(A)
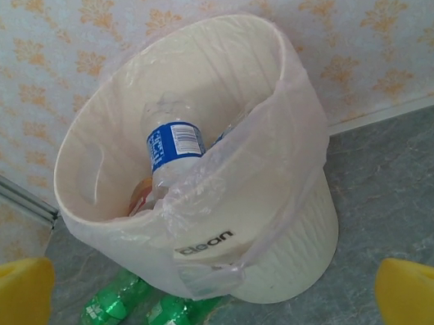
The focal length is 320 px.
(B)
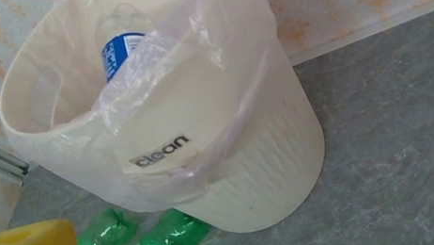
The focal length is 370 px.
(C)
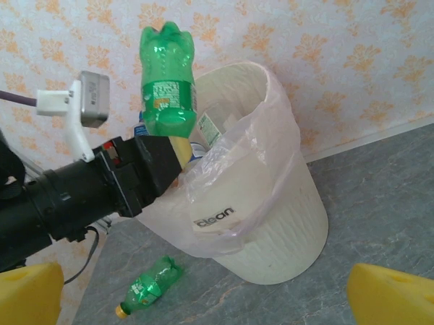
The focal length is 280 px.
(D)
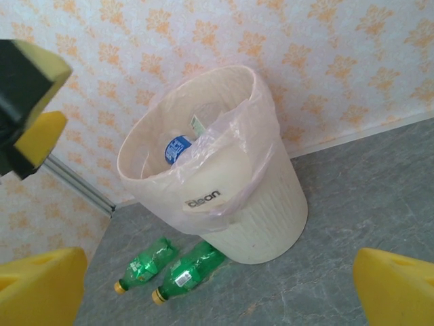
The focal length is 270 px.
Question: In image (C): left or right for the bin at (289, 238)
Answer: Right

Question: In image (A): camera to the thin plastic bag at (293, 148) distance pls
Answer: 20.7 centimeters

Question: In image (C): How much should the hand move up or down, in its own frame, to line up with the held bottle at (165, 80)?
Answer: 3.0 centimeters up

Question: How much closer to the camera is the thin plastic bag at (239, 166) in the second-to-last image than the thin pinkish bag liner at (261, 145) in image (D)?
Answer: 4.2 centimeters

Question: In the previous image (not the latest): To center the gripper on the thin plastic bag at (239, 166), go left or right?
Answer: Right

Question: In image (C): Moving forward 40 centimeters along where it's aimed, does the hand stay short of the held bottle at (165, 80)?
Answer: No

